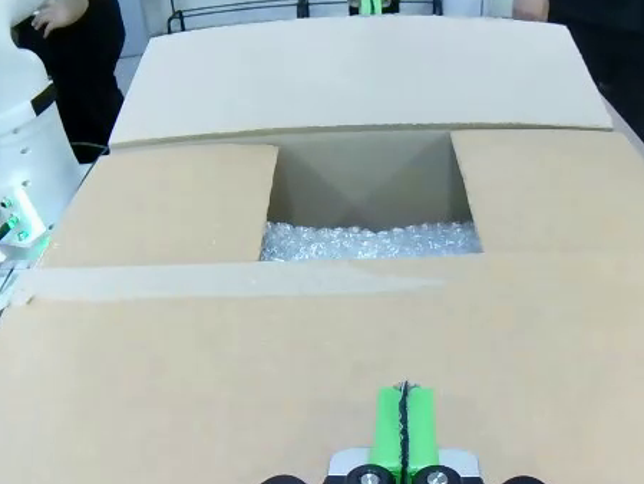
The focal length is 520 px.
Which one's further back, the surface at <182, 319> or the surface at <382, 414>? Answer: the surface at <182, 319>
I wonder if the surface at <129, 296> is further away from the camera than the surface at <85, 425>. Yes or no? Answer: yes
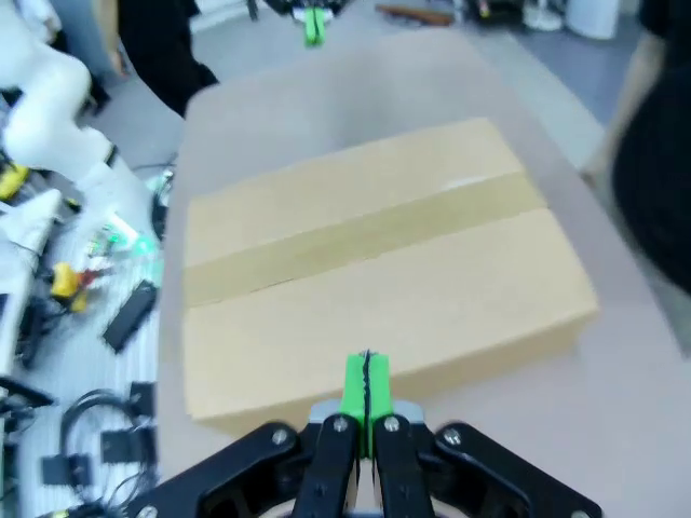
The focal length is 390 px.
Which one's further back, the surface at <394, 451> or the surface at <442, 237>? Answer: the surface at <442, 237>
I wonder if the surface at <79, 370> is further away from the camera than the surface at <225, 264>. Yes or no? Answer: yes
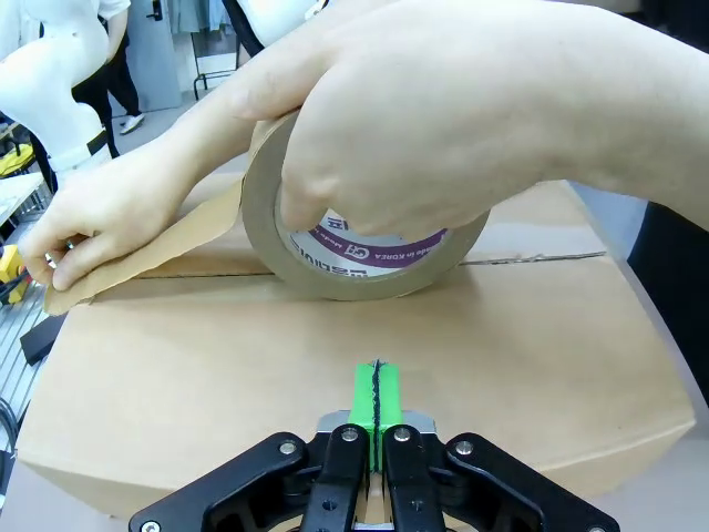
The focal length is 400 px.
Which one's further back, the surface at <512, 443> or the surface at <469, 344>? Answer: the surface at <469, 344>
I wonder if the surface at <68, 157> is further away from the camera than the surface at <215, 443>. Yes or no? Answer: yes
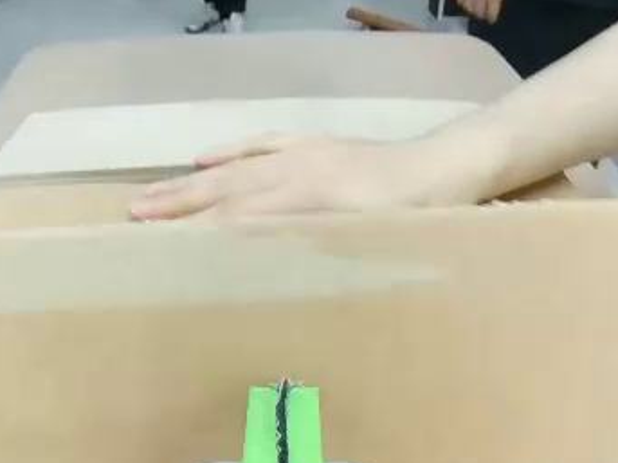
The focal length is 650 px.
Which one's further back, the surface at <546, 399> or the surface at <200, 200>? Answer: the surface at <200, 200>
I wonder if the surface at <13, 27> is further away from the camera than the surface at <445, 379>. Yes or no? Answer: yes
